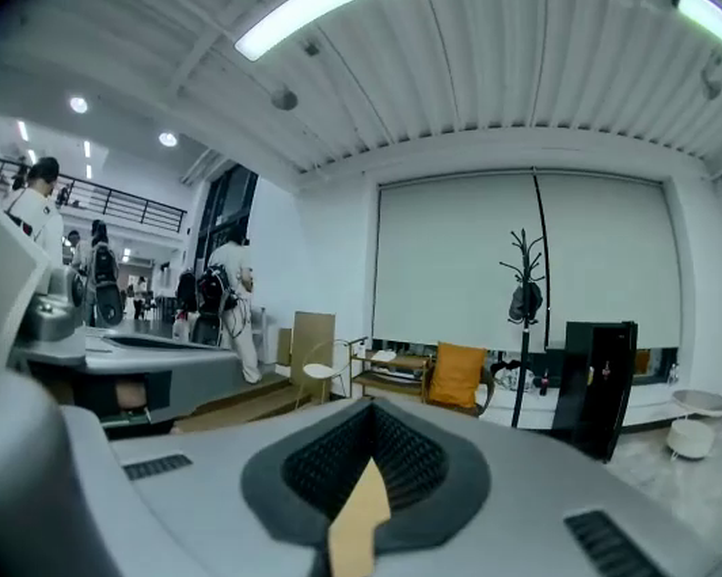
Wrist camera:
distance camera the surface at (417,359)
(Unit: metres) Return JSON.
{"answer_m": 1.64}

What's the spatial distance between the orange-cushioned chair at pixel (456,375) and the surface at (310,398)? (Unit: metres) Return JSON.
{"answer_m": 1.58}

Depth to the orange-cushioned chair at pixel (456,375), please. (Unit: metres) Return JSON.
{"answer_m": 1.46}

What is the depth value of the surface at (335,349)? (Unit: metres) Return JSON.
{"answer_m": 2.20}

